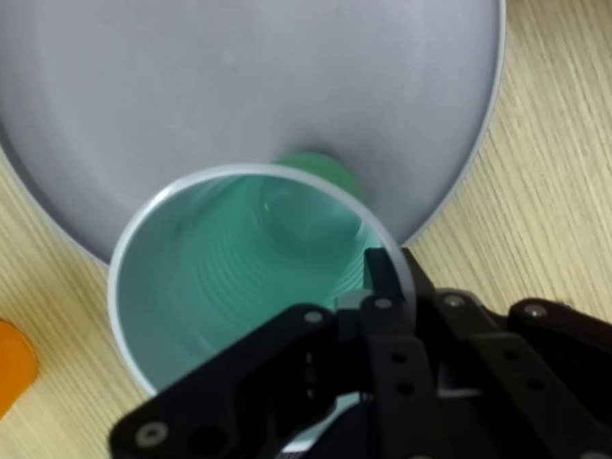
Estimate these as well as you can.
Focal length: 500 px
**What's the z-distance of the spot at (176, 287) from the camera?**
The depth is 179 mm.

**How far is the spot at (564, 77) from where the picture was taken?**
It's roughly 234 mm from the lens.

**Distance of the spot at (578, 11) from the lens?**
Depth: 226 mm.

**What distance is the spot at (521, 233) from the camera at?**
258 mm.

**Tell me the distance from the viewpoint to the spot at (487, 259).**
264 mm from the camera.

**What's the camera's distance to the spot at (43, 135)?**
About 276 mm.

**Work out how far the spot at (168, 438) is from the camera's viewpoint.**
85 mm from the camera.

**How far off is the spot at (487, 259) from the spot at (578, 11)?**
roughly 123 mm

